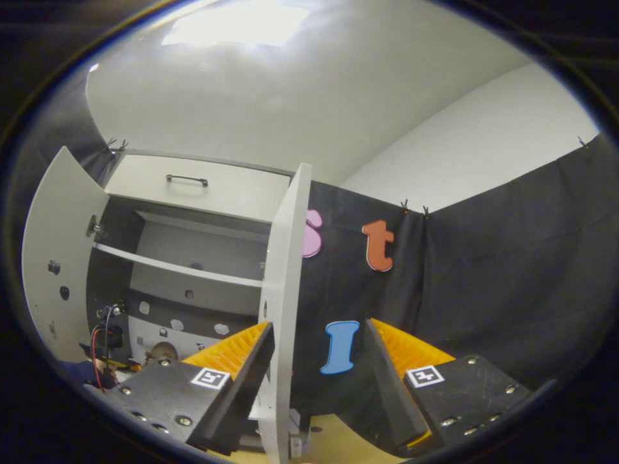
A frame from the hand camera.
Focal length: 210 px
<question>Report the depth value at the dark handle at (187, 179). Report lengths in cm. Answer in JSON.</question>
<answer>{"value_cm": 41.1}</answer>
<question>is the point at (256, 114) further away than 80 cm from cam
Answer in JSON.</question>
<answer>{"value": true}</answer>
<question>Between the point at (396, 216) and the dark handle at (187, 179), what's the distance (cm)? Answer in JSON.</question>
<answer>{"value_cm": 98.0}</answer>
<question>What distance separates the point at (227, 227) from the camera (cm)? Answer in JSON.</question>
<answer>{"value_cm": 46.3}</answer>
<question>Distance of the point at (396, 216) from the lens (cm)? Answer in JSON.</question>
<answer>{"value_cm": 104.2}</answer>
